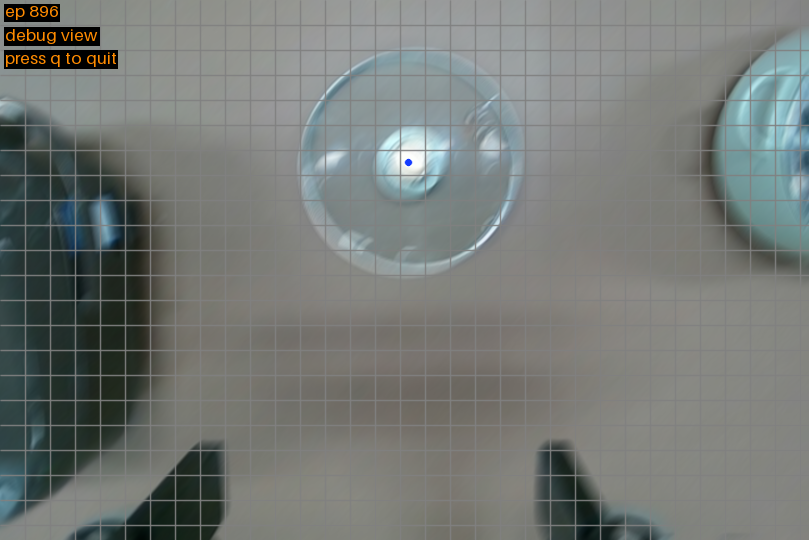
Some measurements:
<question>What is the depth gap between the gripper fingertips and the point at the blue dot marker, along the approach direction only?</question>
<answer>39 centimetres</answer>
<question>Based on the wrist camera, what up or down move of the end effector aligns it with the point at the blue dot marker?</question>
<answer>Up by 12 centimetres</answer>
